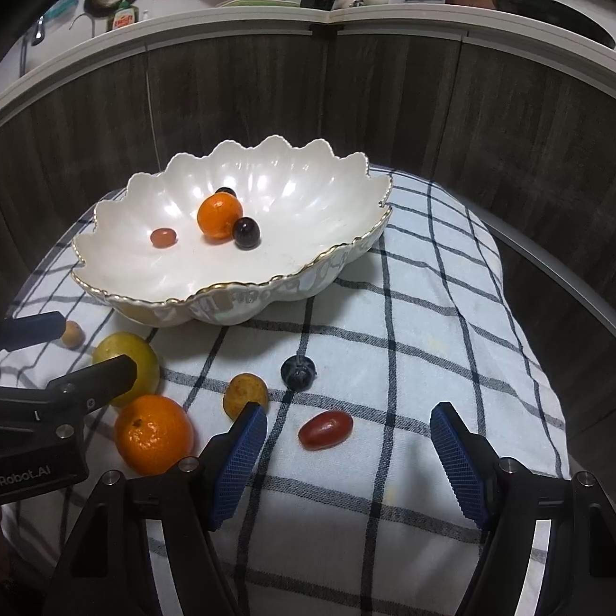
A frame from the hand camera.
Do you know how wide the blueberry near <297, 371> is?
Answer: ~2.1 cm
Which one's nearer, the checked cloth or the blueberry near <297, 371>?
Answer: the checked cloth
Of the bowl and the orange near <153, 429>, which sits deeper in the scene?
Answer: the bowl
